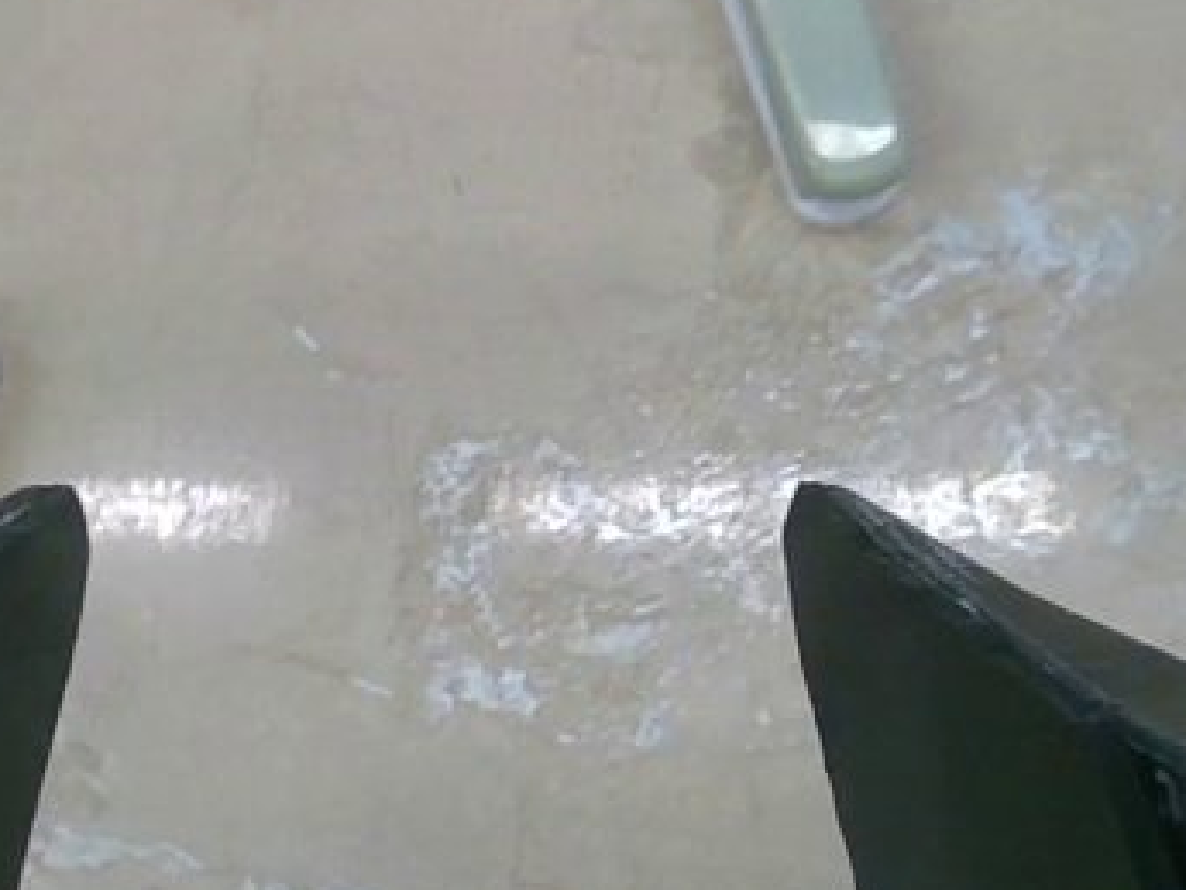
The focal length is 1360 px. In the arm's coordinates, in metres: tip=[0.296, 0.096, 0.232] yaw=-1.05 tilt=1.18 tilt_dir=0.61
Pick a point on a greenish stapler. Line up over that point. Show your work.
Greenish stapler: pixel (806, 12)
Going straight down, the gripper lands at: (609, 658)
Error right in the picture: about 0.058 m
Error up in the picture: about 0.153 m
Picture right, in the arm's axes = (cos(yaw), sin(yaw)) = (cos(-1.05), sin(-1.05)) = (0.498, -0.867)
Picture up, in the arm's axes = (-sin(yaw), cos(yaw)) = (0.867, 0.498)
Move = error right * picture right + error up * picture up = 0.058 * (0.498, -0.867) + 0.153 * (0.867, 0.498) = (0.162, 0.026) m
Target = tip + move = (0.296, 0.096) + (0.162, 0.026) = (0.458, 0.122) m
Distance to move = sqrt(0.162^2 + 0.026^2) = 0.164 m
Lined up before the move (within 0.02 m)? 0.164 >= 0.02, so no
